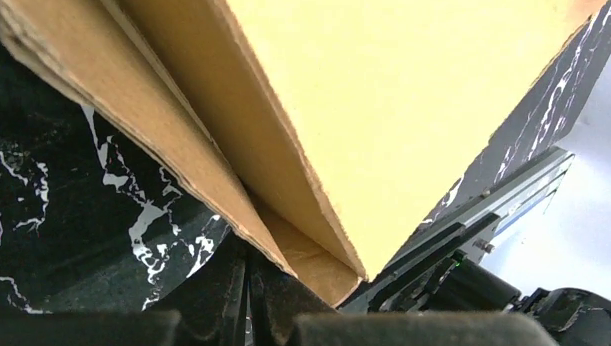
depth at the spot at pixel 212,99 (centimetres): 9.4
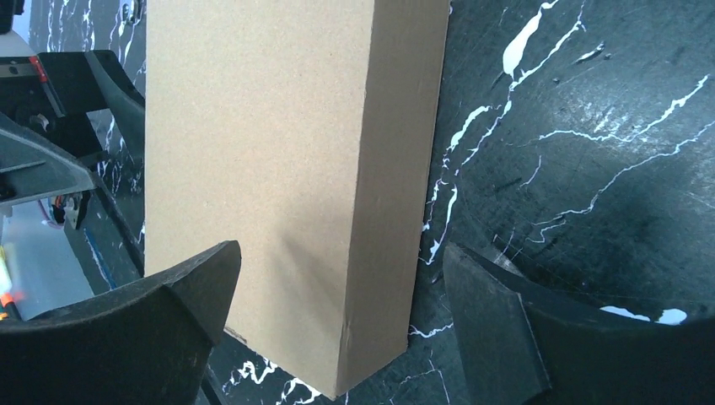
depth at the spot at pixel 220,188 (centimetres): 19.6
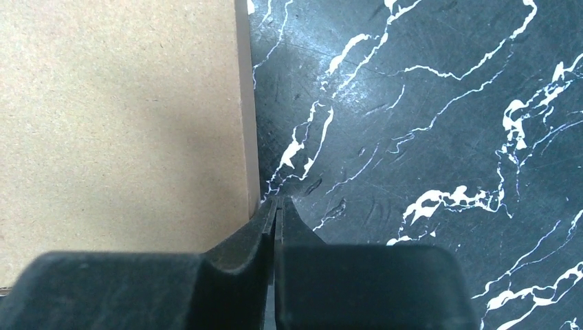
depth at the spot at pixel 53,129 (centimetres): 14.9
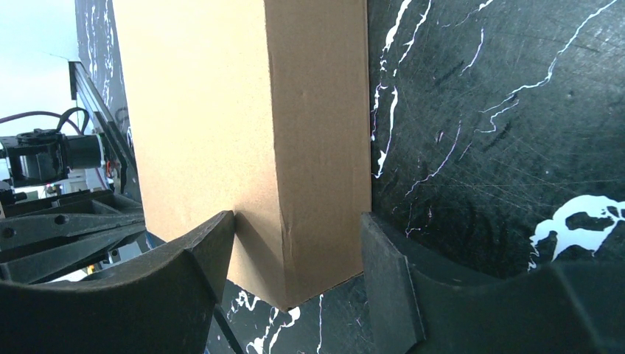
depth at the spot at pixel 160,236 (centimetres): 22.8
